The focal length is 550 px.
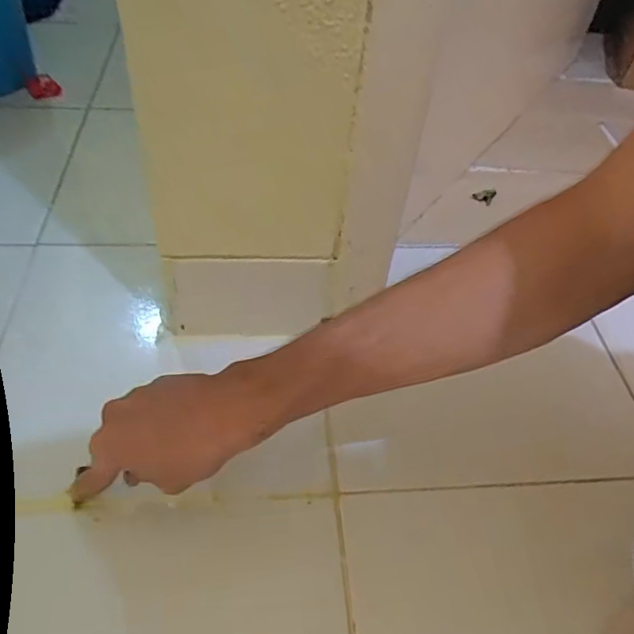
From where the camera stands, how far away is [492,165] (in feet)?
2.543

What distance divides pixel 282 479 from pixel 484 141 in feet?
1.922

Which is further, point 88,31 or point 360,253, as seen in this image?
point 88,31

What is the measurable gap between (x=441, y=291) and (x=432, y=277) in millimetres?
15

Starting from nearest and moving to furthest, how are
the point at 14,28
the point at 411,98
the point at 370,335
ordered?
the point at 370,335 → the point at 411,98 → the point at 14,28

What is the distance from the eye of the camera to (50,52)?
1.000 m

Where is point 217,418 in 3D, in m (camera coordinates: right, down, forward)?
(-0.060, 0.061, 0.336)

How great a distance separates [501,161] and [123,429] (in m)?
0.650

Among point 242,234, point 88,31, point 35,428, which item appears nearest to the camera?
point 242,234

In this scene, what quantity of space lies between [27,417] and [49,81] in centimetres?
49.8

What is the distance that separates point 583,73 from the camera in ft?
3.273

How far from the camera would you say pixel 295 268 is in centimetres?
47.7

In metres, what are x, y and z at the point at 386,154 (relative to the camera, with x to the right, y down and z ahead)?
(0.051, -0.119, 0.406)

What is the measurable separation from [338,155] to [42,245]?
0.372m

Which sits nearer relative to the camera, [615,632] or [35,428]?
[615,632]

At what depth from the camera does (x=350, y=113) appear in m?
0.375

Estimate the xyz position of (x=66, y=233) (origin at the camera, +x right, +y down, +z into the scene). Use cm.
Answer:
(-27.6, -9.2, 61.2)

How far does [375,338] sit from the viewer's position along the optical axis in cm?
32.6

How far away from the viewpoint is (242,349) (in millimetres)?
550

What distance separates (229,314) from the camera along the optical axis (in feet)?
1.700

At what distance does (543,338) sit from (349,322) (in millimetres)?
117

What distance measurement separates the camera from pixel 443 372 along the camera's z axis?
33.8 cm
